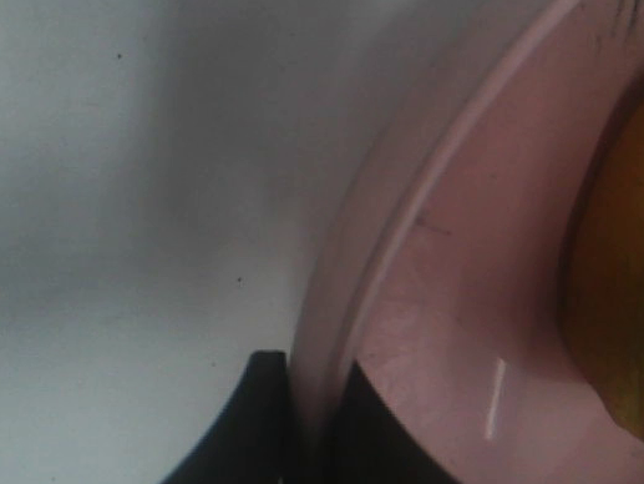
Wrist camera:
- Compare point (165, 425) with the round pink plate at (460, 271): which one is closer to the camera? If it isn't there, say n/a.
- Between point (165, 425) and the round pink plate at (460, 271), the one that comes first in depth is the round pink plate at (460, 271).
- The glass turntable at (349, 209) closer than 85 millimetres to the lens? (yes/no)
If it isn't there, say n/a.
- n/a
